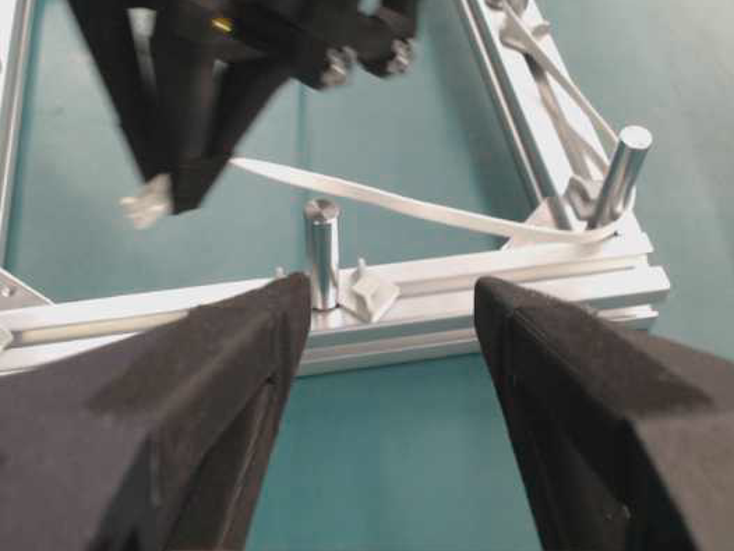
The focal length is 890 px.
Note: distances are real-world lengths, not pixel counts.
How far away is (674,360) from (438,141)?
14.33 inches

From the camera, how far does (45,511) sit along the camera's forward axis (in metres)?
0.067

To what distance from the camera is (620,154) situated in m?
0.339

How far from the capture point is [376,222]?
414mm

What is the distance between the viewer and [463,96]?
0.471m

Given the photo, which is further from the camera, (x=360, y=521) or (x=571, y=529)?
(x=360, y=521)

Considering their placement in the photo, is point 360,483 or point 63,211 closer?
point 360,483

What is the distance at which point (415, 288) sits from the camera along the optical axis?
0.356 m

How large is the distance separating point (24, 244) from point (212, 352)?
33.0 cm

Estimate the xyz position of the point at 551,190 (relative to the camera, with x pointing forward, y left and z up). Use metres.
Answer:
(0.398, -0.083, 0.038)

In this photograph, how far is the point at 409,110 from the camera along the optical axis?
0.463 m

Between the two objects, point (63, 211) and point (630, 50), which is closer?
point (63, 211)

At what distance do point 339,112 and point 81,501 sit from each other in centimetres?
40.6

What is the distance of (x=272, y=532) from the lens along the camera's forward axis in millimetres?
321

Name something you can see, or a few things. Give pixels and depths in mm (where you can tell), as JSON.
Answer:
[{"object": "corner pin", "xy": [621, 175], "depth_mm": 346}, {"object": "cable", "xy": [408, 209]}]

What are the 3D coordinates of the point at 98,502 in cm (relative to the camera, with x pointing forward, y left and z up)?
(6.8, 2.0, -1.7)

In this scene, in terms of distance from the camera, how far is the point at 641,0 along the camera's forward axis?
528 millimetres
